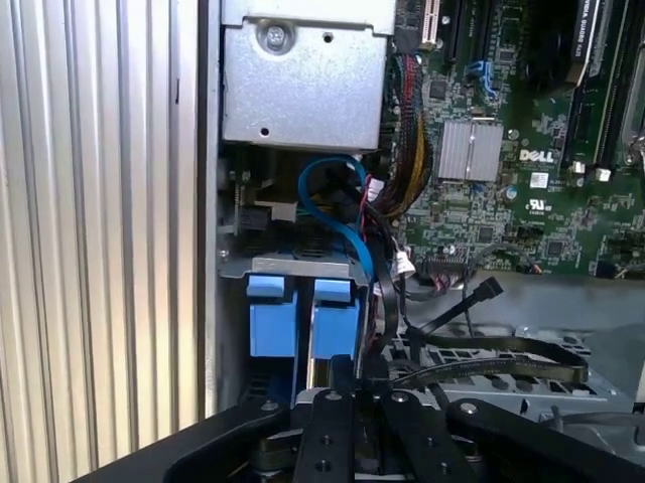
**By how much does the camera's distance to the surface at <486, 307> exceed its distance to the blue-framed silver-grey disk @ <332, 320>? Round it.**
16 cm

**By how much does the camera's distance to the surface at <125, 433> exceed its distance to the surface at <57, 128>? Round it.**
6 cm

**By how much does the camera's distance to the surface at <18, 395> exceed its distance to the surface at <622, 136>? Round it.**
7 cm

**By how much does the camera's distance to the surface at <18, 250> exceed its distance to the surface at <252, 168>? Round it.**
14 cm

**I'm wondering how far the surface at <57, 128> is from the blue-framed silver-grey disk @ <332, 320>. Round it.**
29 cm

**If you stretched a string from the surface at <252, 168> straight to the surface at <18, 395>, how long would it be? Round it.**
35 cm

